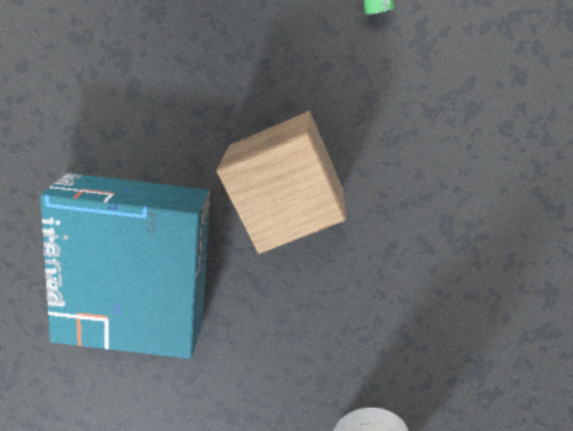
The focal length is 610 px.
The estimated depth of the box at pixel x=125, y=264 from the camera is 33.4 cm.
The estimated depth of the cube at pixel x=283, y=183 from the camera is 30.2 cm.
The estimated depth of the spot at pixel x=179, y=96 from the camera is 33.8 cm.
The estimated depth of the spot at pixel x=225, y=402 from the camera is 41.3 cm.
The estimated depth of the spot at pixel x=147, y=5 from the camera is 32.2 cm.
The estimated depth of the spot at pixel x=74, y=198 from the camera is 32.3 cm.
